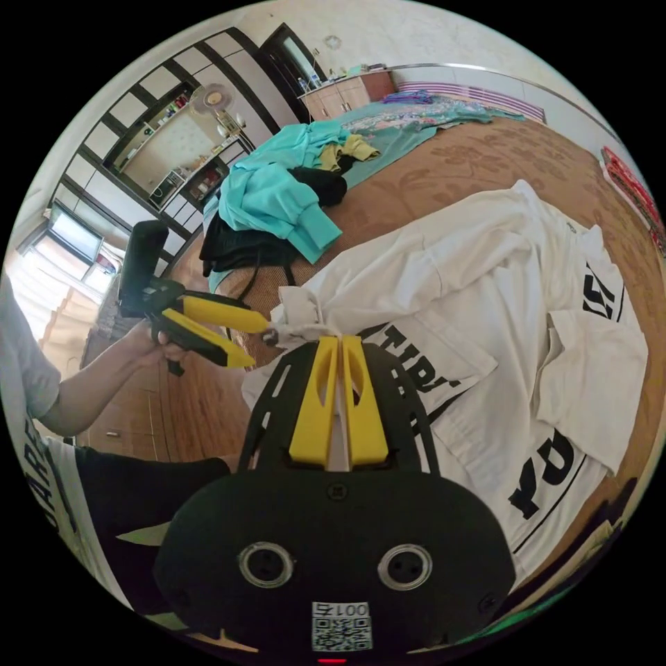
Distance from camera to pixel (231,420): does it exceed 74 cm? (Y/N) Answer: Y
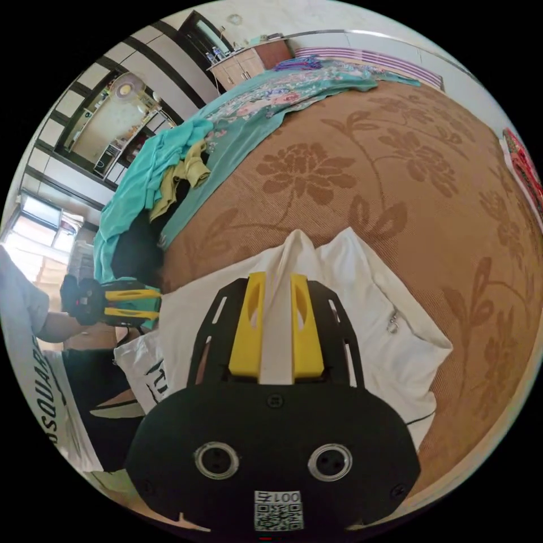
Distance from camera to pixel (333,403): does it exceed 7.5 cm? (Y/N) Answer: N
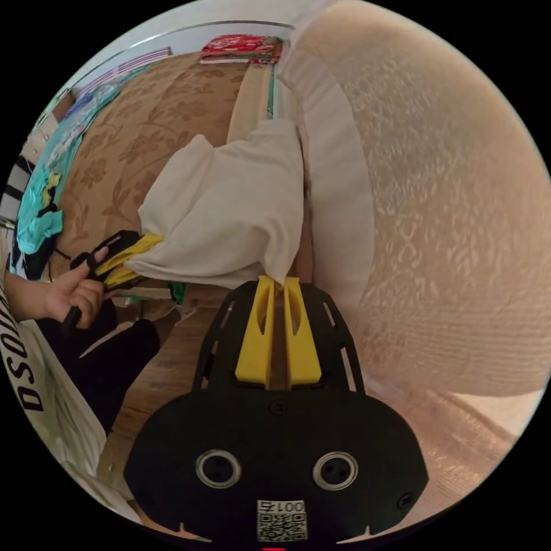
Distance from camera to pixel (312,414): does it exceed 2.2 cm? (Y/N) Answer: Y
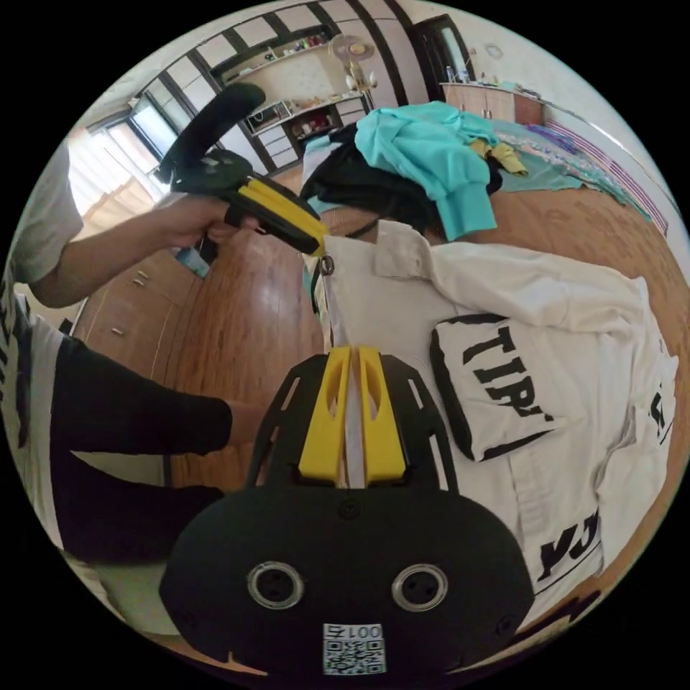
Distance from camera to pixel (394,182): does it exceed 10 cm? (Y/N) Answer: Y
